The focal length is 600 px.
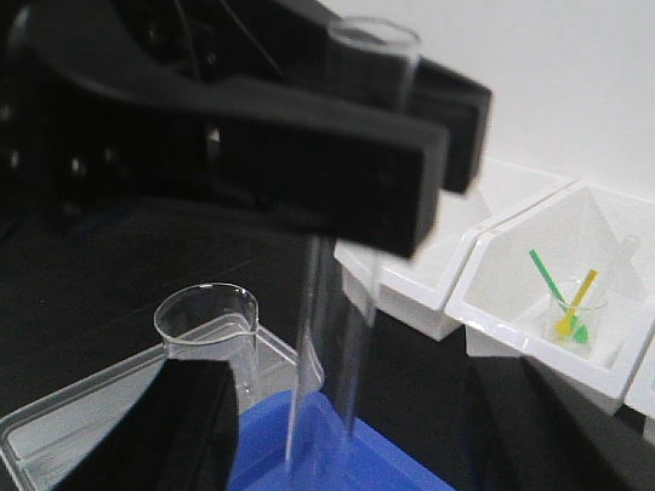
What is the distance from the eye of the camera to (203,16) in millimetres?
152

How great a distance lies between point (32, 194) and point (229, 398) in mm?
62

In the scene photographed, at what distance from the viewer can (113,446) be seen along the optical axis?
0.087 meters

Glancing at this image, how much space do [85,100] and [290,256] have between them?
64.8 centimetres

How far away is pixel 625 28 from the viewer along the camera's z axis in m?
0.559

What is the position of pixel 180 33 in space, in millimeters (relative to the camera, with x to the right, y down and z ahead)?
(-36, -52, 148)

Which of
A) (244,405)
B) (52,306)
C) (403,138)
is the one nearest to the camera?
(403,138)

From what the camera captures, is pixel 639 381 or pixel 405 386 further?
pixel 405 386

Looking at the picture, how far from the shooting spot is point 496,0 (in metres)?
0.649

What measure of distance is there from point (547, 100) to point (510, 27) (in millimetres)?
90

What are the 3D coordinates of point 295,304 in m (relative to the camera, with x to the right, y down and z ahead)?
(-0.035, 0.066, 0.655)

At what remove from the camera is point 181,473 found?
81mm

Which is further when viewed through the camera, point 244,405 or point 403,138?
point 244,405

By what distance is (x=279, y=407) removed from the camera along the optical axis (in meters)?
0.465

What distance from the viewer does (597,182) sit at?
0.628 meters

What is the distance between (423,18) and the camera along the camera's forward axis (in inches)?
28.69

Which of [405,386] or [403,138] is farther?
[405,386]

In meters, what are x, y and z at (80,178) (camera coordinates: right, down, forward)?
(-0.051, -0.014, 0.125)

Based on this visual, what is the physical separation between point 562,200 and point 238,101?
0.541 meters

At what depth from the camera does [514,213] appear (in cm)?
56.8

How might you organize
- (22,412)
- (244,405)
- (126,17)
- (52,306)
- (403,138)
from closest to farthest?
(403,138), (126,17), (244,405), (22,412), (52,306)

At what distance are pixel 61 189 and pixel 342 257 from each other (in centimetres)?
5.9

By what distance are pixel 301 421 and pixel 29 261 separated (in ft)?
2.323
